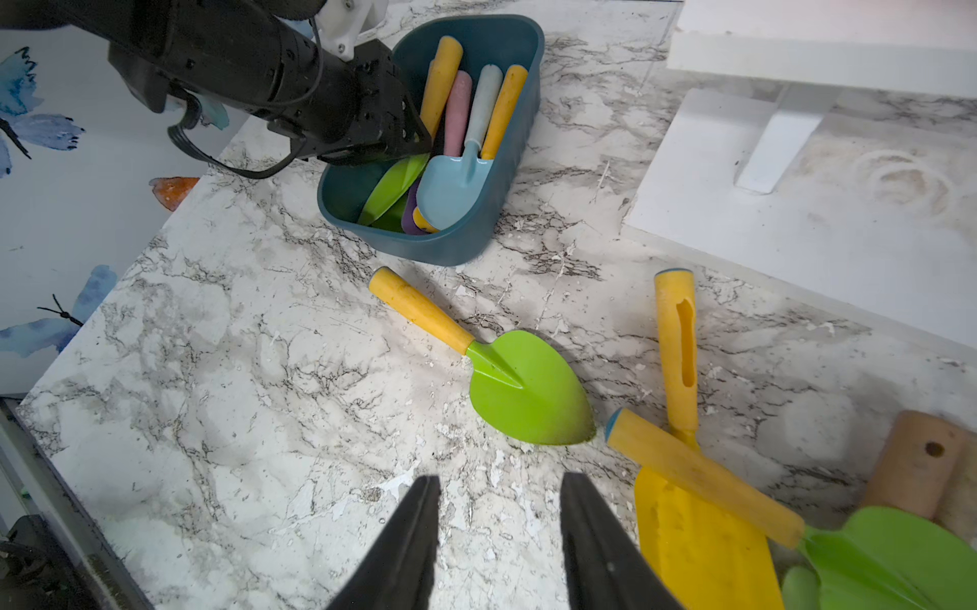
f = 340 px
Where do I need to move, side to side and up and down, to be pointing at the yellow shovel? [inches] right by 4.9; down by 4.9
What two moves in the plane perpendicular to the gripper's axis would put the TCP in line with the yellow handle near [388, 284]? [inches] left by 3.4; down by 1.1
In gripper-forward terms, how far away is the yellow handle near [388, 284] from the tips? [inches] 7.8
